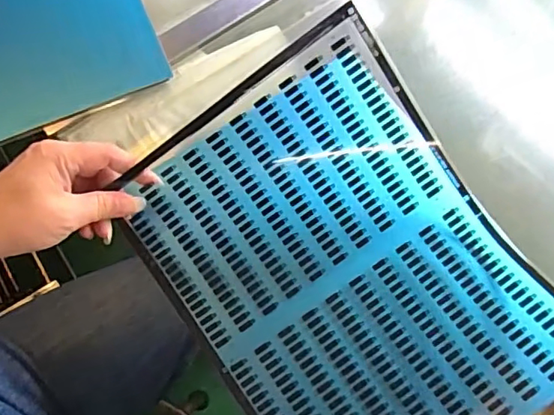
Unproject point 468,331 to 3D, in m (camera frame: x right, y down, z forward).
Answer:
(0.140, 0.092, 0.401)

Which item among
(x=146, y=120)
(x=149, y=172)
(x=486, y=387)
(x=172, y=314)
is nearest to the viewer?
(x=486, y=387)

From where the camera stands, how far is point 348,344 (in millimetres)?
407

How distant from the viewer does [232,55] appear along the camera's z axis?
1.673ft

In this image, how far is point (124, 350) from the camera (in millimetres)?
540

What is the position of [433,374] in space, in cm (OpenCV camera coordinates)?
(11.4, 12.2, 39.3)

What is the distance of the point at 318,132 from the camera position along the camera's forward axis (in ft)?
1.372

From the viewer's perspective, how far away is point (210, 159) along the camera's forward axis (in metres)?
0.419

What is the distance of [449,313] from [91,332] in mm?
341

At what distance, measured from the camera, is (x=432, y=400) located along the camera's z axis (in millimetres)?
386

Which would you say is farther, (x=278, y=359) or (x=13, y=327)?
(x=13, y=327)

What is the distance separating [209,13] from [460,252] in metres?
0.312

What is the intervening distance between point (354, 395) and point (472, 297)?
0.116m

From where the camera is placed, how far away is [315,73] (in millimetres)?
399

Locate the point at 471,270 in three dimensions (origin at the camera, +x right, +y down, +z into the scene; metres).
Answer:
(0.148, 0.049, 0.418)

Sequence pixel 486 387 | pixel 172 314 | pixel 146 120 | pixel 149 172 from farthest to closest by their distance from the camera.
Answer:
1. pixel 172 314
2. pixel 146 120
3. pixel 149 172
4. pixel 486 387

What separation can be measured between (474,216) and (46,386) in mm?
407

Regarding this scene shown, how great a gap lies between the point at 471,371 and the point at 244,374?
164 millimetres

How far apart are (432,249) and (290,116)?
0.492 ft

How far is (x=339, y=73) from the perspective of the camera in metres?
0.401

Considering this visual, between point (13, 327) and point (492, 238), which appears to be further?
point (13, 327)

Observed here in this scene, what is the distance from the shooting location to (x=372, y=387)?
1.299 ft
